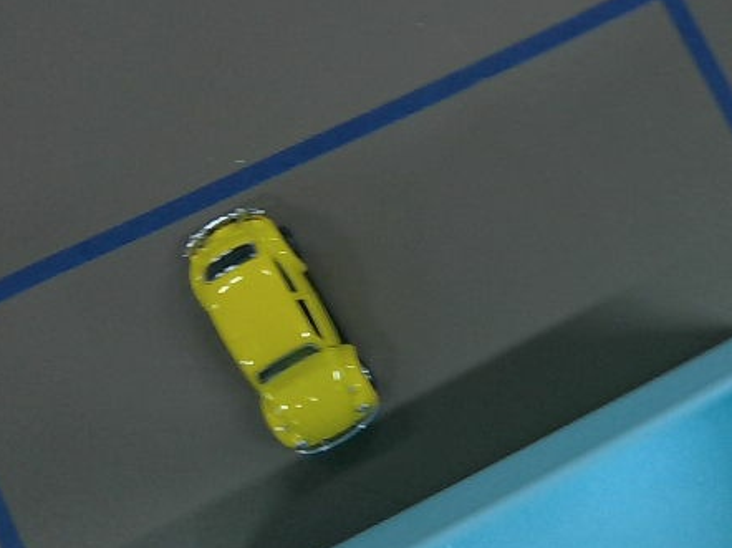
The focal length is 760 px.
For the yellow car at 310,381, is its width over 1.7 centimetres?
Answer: Yes
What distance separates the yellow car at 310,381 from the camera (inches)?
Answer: 12.2
